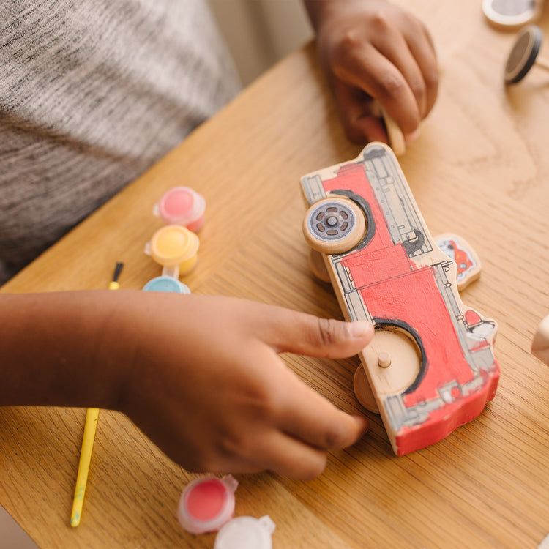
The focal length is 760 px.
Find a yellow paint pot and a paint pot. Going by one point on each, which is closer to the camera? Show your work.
Yellow paint pot: pixel (175, 247), depth: about 42.4 cm
Paint pot: pixel (207, 503), depth: about 36.0 cm
Comparison: 36.0 < 42.4
Closer: paint pot
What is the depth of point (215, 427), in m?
0.345
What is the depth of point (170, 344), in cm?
35.2
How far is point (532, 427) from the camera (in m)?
0.367
